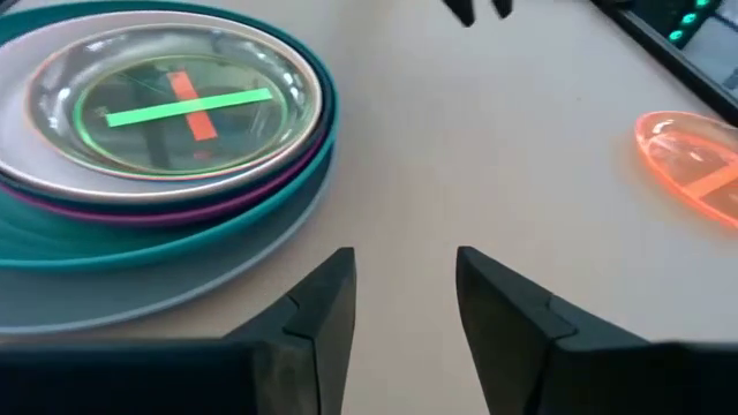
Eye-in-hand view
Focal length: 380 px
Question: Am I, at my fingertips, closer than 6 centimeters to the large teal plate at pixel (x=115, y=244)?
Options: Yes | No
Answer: No

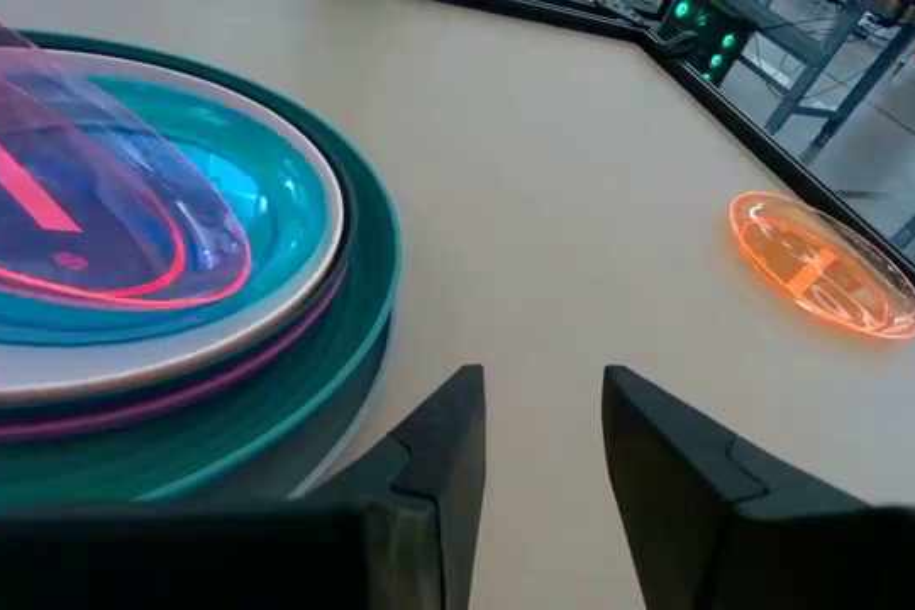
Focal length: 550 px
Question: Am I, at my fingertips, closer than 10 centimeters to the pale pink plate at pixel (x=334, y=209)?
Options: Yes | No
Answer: No

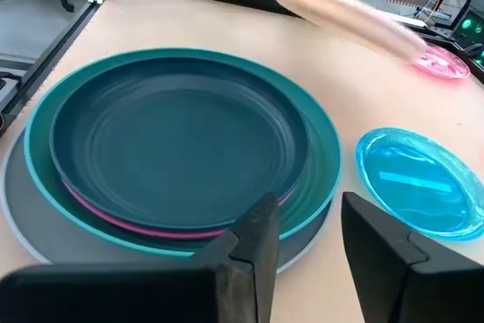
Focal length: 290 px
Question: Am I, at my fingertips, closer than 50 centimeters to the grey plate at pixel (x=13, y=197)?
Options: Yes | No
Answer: Yes

